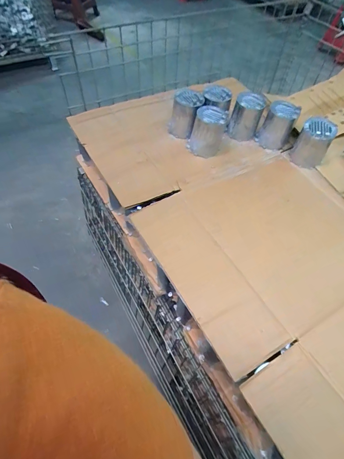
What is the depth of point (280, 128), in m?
0.86
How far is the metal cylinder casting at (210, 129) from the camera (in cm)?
85.6
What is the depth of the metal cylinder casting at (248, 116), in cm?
90.3
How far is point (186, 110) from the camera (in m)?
0.83
